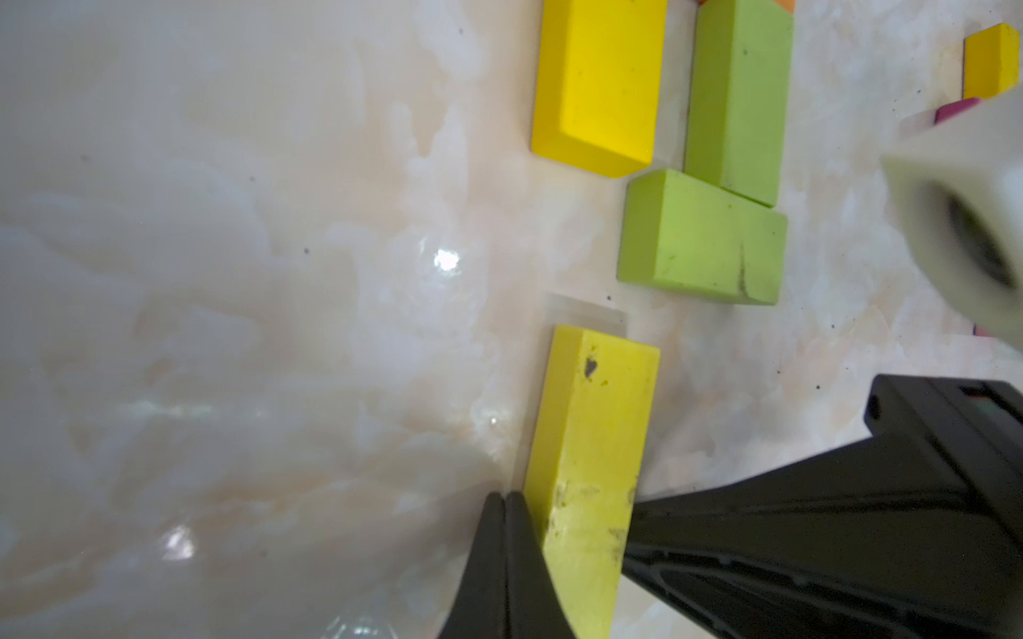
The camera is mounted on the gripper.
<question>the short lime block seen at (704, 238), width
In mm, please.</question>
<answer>32 mm</answer>
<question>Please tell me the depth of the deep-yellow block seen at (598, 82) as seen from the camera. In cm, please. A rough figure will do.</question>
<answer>9 cm</answer>
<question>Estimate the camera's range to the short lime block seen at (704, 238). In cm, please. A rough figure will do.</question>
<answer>11 cm</answer>
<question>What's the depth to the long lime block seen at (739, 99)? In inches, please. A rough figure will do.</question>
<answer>4 in</answer>
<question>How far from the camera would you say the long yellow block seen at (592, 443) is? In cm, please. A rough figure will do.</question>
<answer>9 cm</answer>
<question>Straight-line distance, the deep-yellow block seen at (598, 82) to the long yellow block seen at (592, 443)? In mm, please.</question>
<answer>84 mm</answer>
